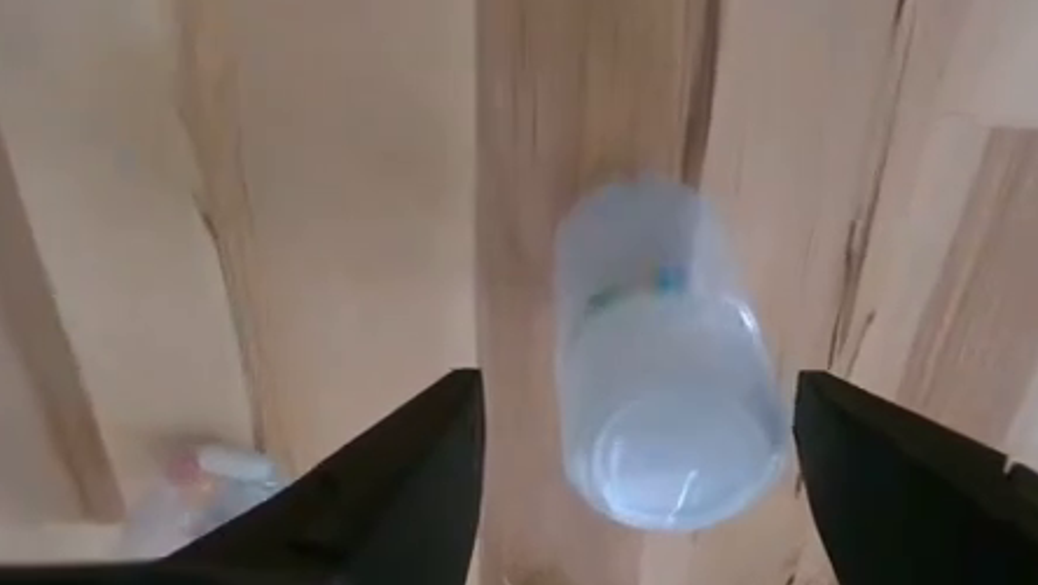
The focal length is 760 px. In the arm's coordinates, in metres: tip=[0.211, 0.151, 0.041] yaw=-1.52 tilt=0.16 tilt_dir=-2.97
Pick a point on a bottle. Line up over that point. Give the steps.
Bottle: pixel (672, 415)
Spot straight below the gripper: (644, 352)
Gap right in the image: about 0.004 m
Gap up in the image: about -0.006 m
Image right, in the arm's axes = (cos(yaw), sin(yaw)) = (cos(-1.52), sin(-1.52)) = (0.051, -0.999)
Image up, in the arm's axes = (-sin(yaw), cos(yaw)) = (0.999, 0.051)
Move = gap right * image right + gap up * image up = 0.004 * (0.051, -0.999) + (-0.006) * (0.999, 0.051) = (-0.006, -0.004) m
New position = tip + move = (0.211, 0.151) + (-0.006, -0.004) = (0.205, 0.147) m
Length of the move = sqrt((-0.006)^2 + (-0.004)^2) = 0.007 m
Already lined up (within 0.02 m)? 0.007 < 0.02, so yes
